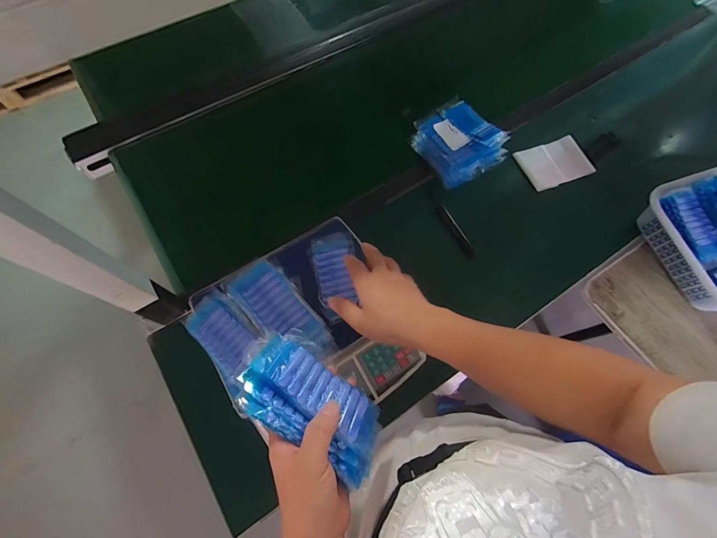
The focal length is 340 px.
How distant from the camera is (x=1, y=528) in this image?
110.7cm

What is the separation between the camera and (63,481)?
122.8cm

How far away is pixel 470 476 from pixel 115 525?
1620 mm

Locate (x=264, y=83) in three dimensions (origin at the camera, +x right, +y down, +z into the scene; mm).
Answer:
(-255, -500, 915)

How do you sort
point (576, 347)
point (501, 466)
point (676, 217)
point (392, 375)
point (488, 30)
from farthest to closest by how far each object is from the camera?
point (488, 30) → point (676, 217) → point (392, 375) → point (576, 347) → point (501, 466)

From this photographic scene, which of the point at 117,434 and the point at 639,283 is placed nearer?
the point at 639,283

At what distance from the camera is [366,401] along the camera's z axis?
0.35m

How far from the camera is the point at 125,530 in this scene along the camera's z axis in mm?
1276

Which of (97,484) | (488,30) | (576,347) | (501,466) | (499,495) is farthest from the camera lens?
(97,484)

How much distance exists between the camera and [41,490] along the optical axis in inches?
46.89

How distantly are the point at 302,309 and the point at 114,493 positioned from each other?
1447 mm

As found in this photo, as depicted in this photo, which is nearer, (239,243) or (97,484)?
(239,243)

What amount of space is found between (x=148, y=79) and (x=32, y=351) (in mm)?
1271

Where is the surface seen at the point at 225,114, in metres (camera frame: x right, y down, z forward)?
(-0.355, -0.409, 0.899)

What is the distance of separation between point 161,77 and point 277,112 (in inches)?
11.46

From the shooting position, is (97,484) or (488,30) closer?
(488,30)

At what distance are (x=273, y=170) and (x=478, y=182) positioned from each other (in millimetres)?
549

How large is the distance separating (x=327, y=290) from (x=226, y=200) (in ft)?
1.85

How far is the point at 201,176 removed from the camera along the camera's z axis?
89.6cm

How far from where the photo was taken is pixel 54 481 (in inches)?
47.90

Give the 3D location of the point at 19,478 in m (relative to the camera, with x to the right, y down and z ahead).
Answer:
(-1.181, 0.727, 1.175)

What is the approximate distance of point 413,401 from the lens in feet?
2.15

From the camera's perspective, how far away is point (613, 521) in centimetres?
18.4
